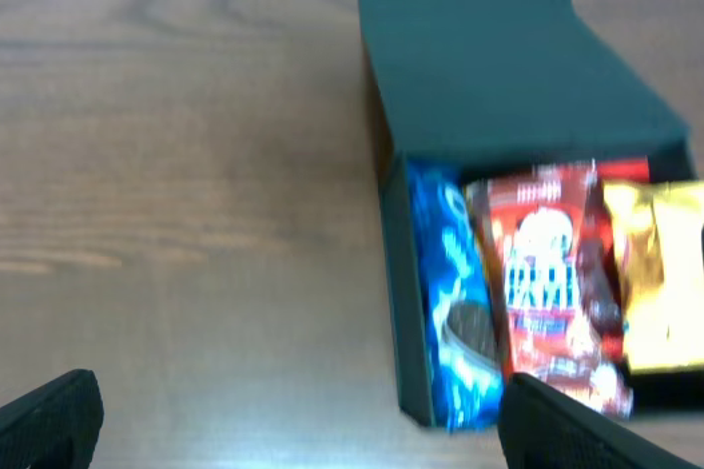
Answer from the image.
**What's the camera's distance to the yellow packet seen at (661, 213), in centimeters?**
26.5cm

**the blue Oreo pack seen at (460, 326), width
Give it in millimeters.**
37mm

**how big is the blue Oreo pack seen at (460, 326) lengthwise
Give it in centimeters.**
16.4cm

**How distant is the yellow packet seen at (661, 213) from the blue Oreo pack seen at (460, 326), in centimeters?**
14.6cm

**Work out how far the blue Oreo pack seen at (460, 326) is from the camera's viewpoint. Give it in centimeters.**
25.8cm

